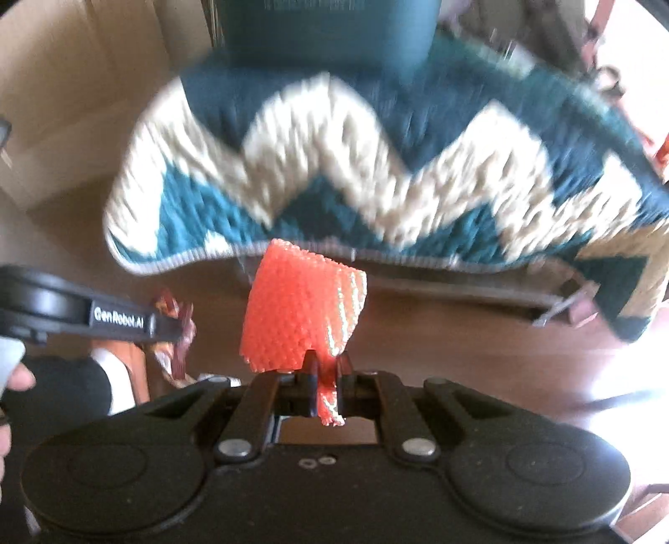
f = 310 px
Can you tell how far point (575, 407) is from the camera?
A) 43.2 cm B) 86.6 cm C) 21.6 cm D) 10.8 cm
A
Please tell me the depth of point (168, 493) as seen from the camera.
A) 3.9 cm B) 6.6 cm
A
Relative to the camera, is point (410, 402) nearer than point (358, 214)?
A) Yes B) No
A
